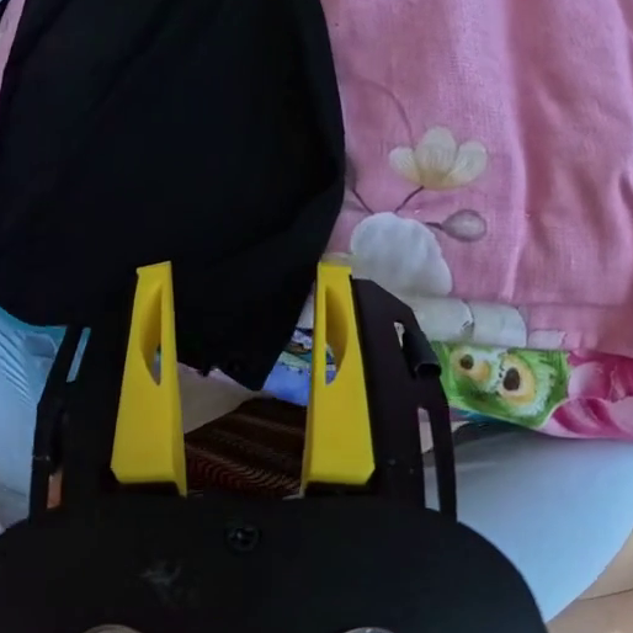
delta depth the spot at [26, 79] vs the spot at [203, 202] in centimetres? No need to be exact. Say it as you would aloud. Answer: Five centimetres
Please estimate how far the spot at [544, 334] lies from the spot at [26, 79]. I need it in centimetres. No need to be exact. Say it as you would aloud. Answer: Fifty-nine centimetres
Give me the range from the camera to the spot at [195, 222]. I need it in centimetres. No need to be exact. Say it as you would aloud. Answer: Twenty-two centimetres
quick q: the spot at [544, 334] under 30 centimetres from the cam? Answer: Yes
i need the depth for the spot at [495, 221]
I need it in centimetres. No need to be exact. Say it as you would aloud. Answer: Sixteen centimetres
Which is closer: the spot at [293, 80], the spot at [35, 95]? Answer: The spot at [293, 80]
